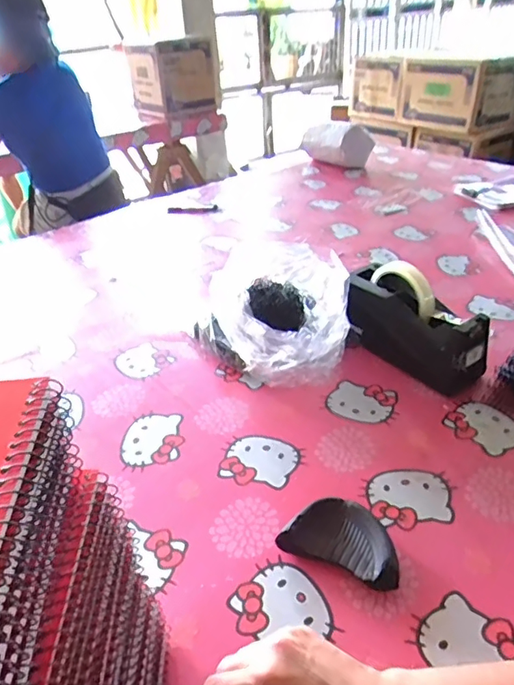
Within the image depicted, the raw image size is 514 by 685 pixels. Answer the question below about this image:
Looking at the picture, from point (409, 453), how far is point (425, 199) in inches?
32.97

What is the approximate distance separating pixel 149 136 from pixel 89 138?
20.40 inches

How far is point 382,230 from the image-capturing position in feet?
3.678

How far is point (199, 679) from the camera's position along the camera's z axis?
1.254 feet

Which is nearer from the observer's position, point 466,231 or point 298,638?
point 298,638

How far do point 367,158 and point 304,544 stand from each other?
1.240 m

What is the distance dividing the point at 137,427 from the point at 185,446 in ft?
0.233

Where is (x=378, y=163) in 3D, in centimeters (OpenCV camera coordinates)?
(35.7, -52.4, 147.7)

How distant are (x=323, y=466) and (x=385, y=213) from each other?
799 millimetres

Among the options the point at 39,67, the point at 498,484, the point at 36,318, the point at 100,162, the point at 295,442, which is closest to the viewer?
the point at 498,484

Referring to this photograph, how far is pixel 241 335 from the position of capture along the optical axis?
2.079 ft

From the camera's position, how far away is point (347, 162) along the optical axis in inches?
57.91

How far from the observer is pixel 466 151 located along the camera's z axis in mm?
2554

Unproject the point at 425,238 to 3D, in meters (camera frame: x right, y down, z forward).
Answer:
(0.347, -0.214, 1.042)

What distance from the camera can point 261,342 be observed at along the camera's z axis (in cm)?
62.3

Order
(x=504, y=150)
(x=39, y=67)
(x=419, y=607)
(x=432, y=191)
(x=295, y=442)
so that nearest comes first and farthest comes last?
(x=419, y=607) → (x=295, y=442) → (x=432, y=191) → (x=39, y=67) → (x=504, y=150)

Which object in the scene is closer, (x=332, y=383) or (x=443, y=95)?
(x=332, y=383)

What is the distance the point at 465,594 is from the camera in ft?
1.400

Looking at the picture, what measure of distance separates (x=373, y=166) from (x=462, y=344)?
100.0cm

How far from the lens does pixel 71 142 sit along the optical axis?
62.02 inches

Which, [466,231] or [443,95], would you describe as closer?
[466,231]

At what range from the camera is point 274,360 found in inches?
24.20

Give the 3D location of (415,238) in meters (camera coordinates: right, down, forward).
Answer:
(0.327, -0.216, 1.044)
